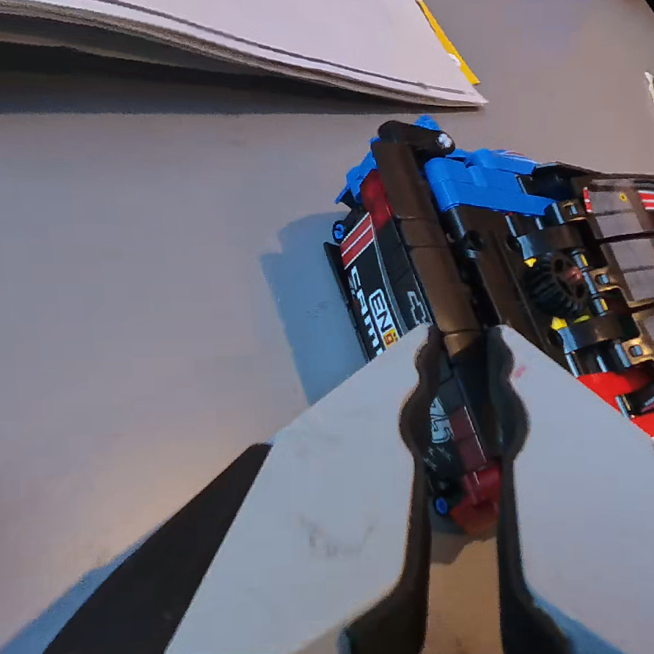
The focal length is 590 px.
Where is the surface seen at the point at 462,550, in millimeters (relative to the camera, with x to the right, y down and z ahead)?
(42, 68, 169)

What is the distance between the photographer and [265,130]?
0.217m

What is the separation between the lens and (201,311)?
0.560 ft

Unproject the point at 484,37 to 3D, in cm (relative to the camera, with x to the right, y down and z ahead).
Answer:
(9.4, -16.4, 34.4)

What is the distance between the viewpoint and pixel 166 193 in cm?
18.6

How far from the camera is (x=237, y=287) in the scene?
0.180m

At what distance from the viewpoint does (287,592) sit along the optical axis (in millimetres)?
72

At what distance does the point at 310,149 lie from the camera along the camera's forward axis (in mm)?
224

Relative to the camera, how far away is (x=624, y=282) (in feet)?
0.531

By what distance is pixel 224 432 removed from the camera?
0.514ft

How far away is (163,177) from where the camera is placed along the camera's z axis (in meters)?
0.187
